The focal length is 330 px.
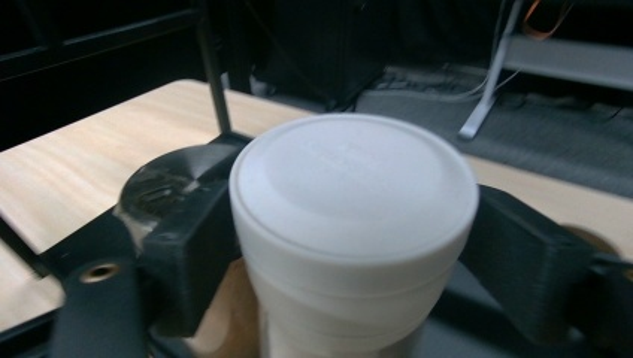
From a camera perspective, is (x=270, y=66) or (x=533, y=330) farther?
(x=270, y=66)

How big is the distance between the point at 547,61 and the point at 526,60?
0.073 metres

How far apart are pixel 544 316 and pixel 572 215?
0.278 m

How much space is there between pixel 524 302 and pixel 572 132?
5.842ft

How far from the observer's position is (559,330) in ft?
0.231

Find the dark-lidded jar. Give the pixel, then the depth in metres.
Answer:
(161, 187), 0.130 metres

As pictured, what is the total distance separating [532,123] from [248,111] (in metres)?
1.535

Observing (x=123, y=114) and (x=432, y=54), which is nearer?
(x=123, y=114)

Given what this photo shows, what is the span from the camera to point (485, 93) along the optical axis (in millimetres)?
1542

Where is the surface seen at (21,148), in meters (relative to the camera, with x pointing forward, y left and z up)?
(0.395, 0.360, 0.037)

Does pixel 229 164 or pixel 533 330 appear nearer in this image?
pixel 533 330

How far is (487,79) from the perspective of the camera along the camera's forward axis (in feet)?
5.023

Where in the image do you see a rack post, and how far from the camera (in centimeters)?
[215,75], 33.7 centimeters

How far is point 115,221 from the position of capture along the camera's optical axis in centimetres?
27.3

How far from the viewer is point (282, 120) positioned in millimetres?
453

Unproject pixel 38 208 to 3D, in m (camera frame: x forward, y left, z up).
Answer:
(0.311, 0.268, -0.028)

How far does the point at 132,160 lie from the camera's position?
376mm

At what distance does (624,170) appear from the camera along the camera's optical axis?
122.5 cm

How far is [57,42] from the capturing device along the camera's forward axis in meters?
0.219
